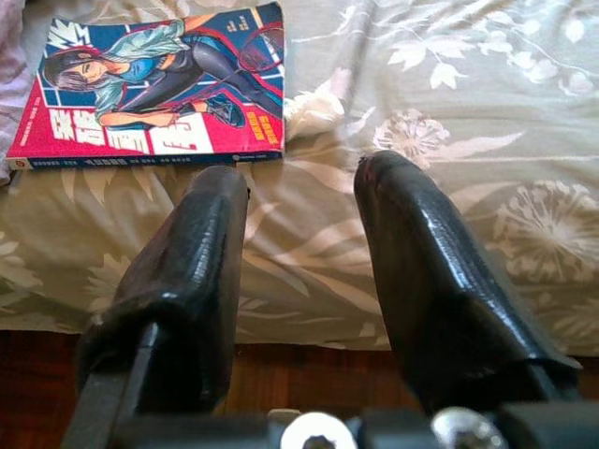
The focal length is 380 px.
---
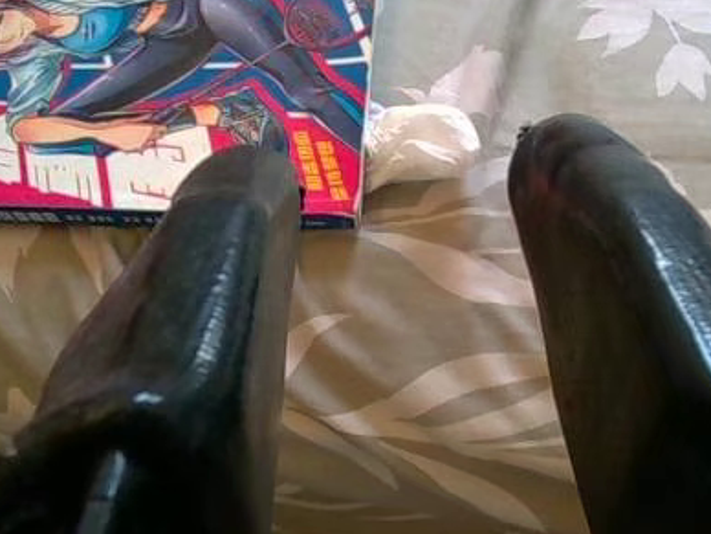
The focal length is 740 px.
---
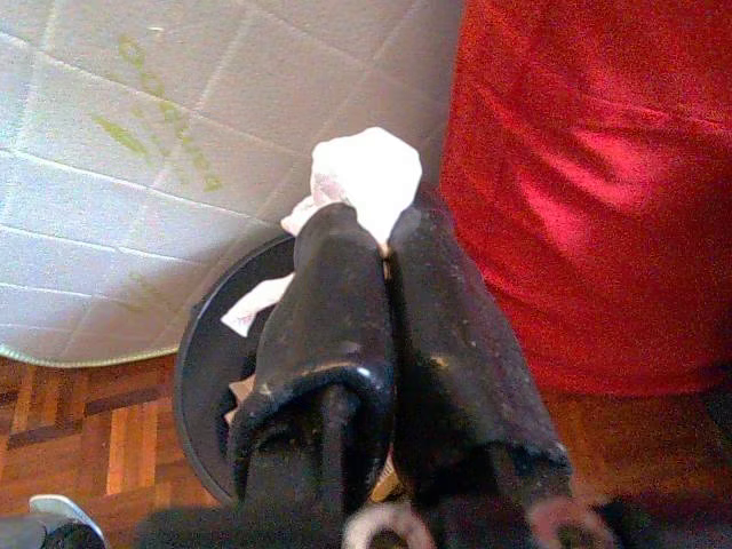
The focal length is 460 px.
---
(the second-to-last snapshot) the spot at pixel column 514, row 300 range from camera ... 28 centimetres
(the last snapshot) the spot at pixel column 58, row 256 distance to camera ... 48 centimetres
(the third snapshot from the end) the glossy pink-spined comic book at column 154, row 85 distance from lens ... 31 centimetres
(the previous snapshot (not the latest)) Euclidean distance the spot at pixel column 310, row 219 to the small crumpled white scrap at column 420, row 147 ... 5 centimetres
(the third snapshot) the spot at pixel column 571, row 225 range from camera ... 33 centimetres
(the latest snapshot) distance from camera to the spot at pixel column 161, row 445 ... 67 centimetres
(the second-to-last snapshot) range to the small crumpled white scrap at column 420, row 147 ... 28 centimetres
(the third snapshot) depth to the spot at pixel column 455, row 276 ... 7 centimetres
